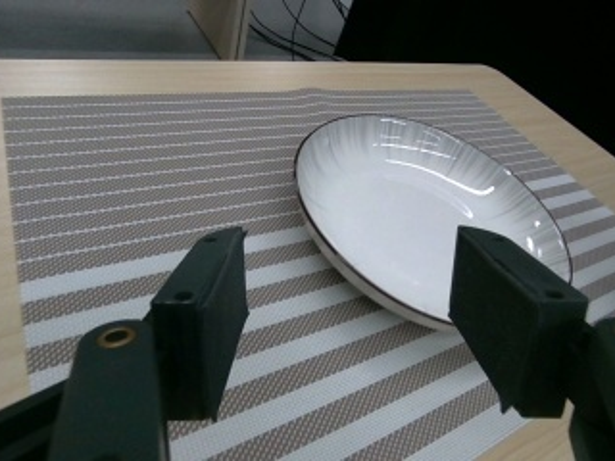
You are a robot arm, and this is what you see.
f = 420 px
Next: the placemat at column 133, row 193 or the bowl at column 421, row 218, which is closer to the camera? the placemat
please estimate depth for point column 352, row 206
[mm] around 283 mm
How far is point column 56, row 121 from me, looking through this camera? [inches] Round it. around 11 in
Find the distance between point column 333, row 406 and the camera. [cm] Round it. around 19 cm
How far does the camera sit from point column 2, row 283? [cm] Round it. around 19 cm
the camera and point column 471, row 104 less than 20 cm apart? no
